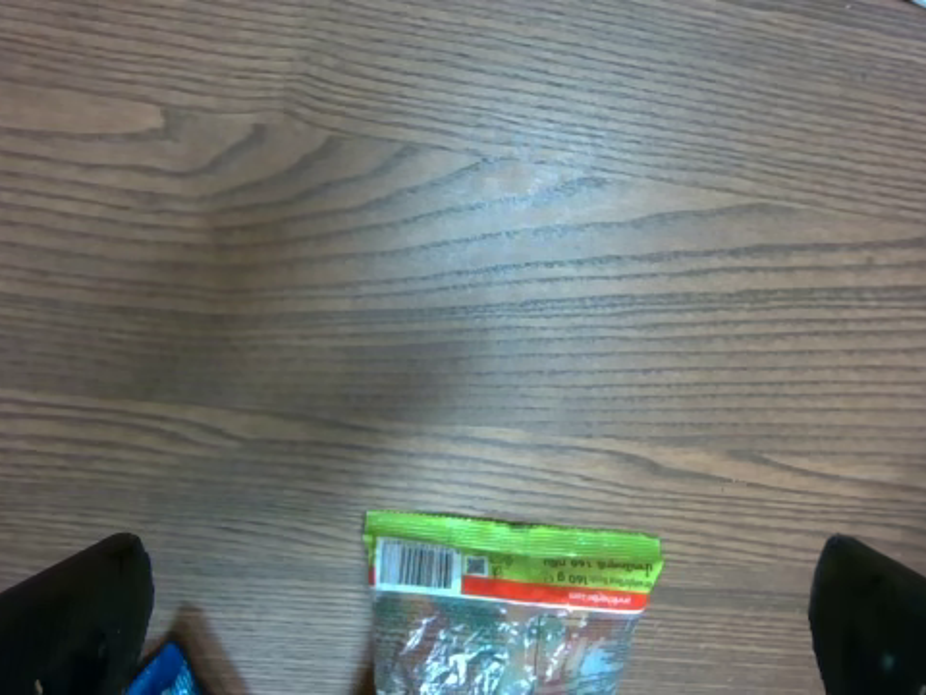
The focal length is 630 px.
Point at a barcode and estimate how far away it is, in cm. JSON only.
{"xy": [415, 566], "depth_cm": 29.5}
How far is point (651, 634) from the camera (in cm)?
31.7
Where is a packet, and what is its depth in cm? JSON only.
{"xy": [510, 599], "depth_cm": 30.4}
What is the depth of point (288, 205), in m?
0.260
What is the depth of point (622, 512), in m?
0.303
